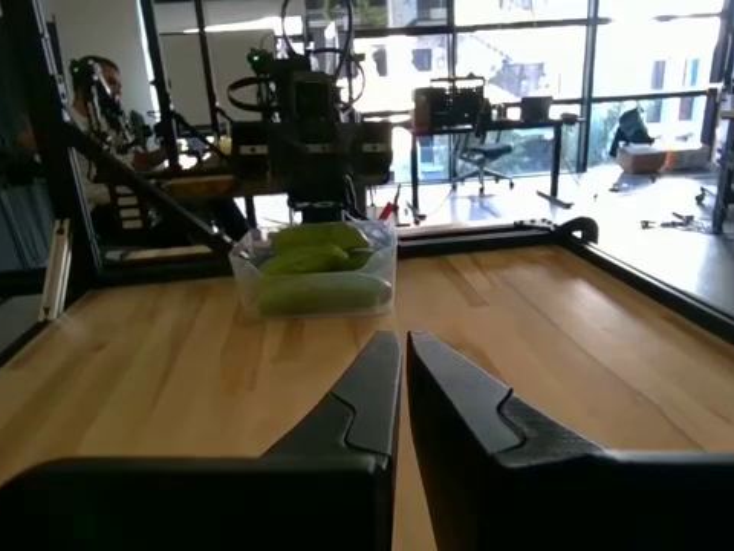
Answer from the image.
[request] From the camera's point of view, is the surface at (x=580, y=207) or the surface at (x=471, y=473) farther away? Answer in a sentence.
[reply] That's the surface at (x=580, y=207).
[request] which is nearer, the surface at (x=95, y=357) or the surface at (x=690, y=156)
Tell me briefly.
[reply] The surface at (x=95, y=357), by the look of it.
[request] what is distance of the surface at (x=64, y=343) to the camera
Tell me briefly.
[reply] About 562 millimeters.
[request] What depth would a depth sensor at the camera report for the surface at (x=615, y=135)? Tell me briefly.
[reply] 4003 millimeters from the camera.
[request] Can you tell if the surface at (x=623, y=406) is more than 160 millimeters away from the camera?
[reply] Yes.
